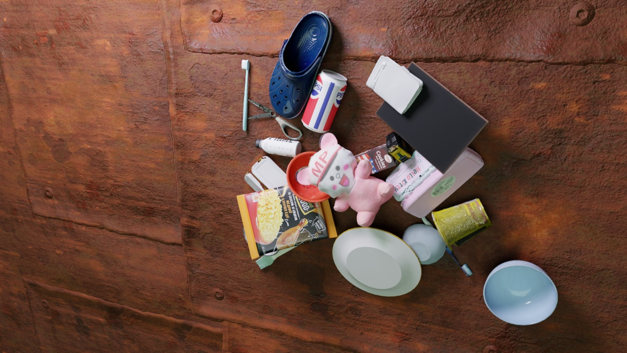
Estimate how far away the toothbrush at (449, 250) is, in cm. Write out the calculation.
Opposite edges: (423, 217), (471, 275)
Actual size across the view ≈ 18.0 cm
Apparent size = √((471 − 423)² + (275 − 217)²) = 75 px
Focal length ≈ 450 px
Depth = focal length × actual size ÷ apparent size = 450 × 18.0 ÷ 75 = 108.0 cm
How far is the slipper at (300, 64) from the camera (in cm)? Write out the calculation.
Opposite edges: (320, 11), (279, 115)
Actual size across the view ≈ 25.4 cm
Apparent size = √((320 − 279)² + (115 − 11)²) = 112 px
Depth = focal length × actual size ÷ apparent size = 450 × 25.4 ÷ 112 = 102.1 cm
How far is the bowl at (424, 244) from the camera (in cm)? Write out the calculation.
Opposite edges: (411, 225), (438, 260)
Actual size across the view ≈ 10.5 cm
Apparent size = √((438 − 411)² + (260 − 225)²) = 44 px
Depth = focal length × actual size ÷ apparent size = 450 × 10.5 ÷ 44 = 107.4 cm
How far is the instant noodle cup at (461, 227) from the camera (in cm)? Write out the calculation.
Opposite edges: (438, 232), (483, 207)
Actual size across the view ≈ 11.6 cm
Apparent size = √((483 − 438)² + (232 − 207)²) = 51 px
Depth = focal length × actual size ÷ apparent size = 450 × 11.6 ÷ 51 = 102.4 cm
